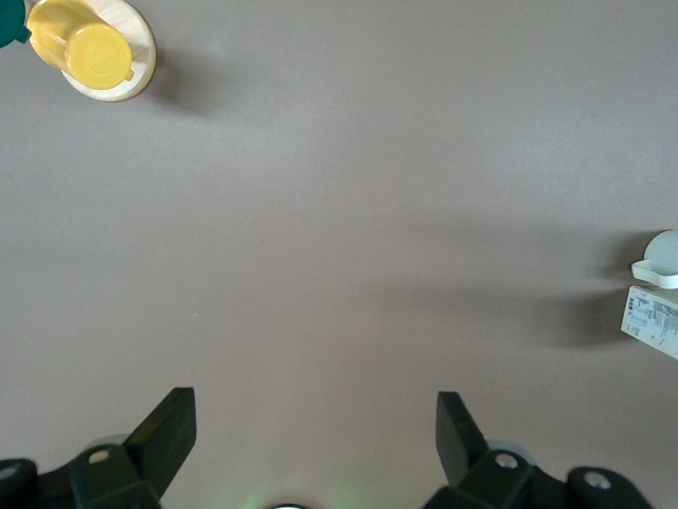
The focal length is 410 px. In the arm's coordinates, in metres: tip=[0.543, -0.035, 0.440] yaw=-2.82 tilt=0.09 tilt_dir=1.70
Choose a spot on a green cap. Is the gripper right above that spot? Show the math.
Green cap: at (22, 32)
Spot straight below the gripper: (340, 248)
Offset right in the picture: about -0.245 m
Offset up in the picture: about 0.219 m
Picture right, in the arm's axes = (cos(yaw), sin(yaw)) = (cos(-2.82), sin(-2.82)) = (-0.949, -0.316)
Picture up, in the arm's axes = (-sin(yaw), cos(yaw)) = (0.316, -0.949)
Move = offset right * picture right + offset up * picture up = -0.245 * (-0.949, -0.316) + 0.219 * (0.316, -0.949) = (0.302, -0.130) m
Goal = tip + move = (0.543, -0.035) + (0.302, -0.130) = (0.845, -0.165) m
Length of the move = sqrt(0.302^2 + (-0.130)^2) = 0.329 m
Lined up (within 0.02 m)? 0.329 >= 0.02, so no
